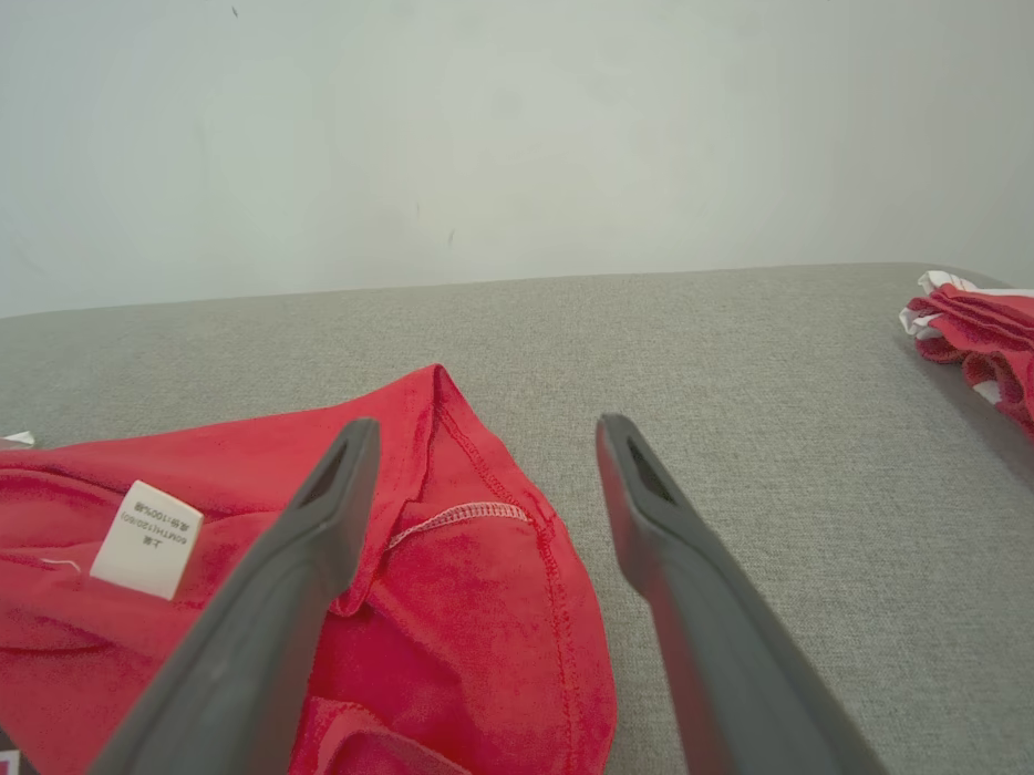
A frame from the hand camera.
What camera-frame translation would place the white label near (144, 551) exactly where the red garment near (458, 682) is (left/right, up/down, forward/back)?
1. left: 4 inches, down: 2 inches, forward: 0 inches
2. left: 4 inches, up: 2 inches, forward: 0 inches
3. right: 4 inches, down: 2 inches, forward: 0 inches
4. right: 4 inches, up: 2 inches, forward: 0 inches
3

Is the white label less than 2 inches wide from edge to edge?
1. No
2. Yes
2

